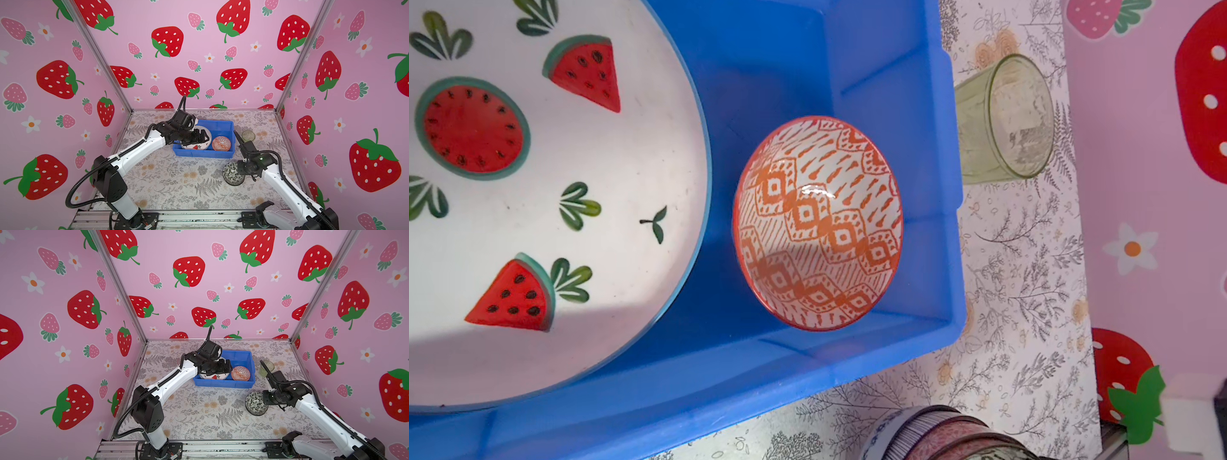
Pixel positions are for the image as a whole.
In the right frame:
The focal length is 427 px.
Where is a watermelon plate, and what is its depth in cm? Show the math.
Location: (440, 151)
Edges: (448, 169), (497, 89)
Apparent size = √((497 - 448)² + (169 - 89)²) = 94 px
Actual size ≈ 3.9 cm
Distance = focal length × actual size / apparent size = 427 × 3.9 / 94 = 17.7 cm
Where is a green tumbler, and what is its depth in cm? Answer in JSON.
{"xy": [1003, 116], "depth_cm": 30.1}
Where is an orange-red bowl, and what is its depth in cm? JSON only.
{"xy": [819, 224], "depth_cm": 30.3}
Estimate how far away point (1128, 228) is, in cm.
55.1
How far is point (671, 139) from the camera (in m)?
0.229
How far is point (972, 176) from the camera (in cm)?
33.1
